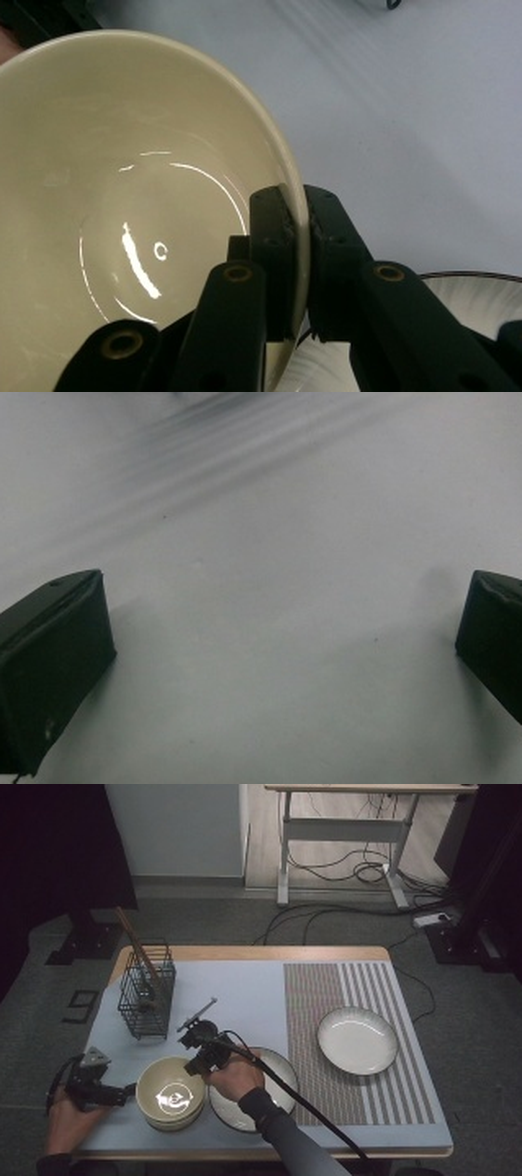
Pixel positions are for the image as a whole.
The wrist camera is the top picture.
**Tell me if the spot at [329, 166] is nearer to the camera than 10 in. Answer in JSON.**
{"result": true}

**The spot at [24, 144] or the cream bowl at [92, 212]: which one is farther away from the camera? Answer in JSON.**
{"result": "cream bowl at [92, 212]"}

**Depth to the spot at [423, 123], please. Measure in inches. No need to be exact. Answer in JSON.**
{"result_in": 8}

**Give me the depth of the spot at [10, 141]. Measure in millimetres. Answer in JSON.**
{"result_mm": 110}

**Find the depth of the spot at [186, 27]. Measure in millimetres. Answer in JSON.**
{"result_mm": 248}

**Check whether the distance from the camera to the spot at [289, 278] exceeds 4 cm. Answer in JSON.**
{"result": true}

